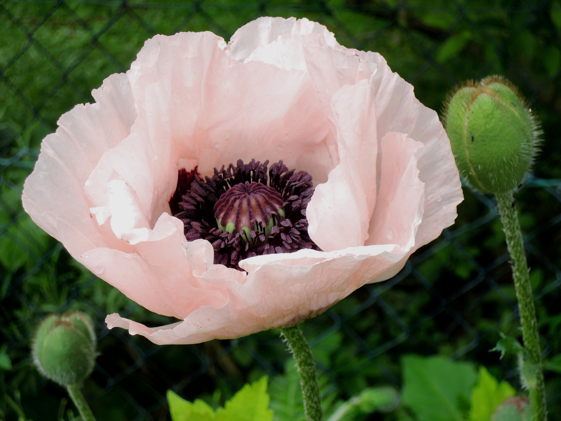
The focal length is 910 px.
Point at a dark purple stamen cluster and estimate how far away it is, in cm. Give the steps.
Location: (233, 241)
Edges: (174, 215), (304, 208)
Size in pixels = √((304 − 174)² + (215 − 208)²) = 130 px
Real size ≈ 4.1 cm
Distance from the camera = focal length × real size ÷ size in pixels = 910 × 4.1 ÷ 130 = 28.7 cm
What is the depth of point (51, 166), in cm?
23.9
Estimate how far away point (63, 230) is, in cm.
22.8
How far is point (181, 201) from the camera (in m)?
0.285
